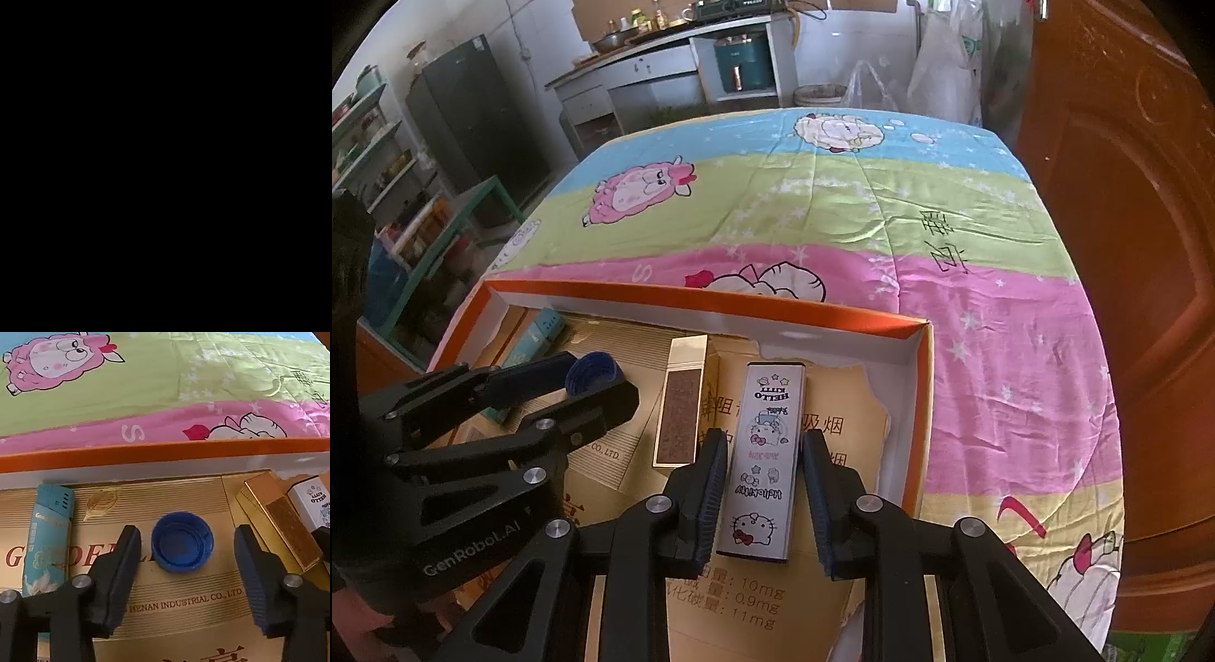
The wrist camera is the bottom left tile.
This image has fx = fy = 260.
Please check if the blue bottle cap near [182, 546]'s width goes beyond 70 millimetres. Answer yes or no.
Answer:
No
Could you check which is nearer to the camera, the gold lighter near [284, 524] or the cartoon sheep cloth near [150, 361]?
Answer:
The gold lighter
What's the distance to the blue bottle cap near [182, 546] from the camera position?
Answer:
~124 millimetres
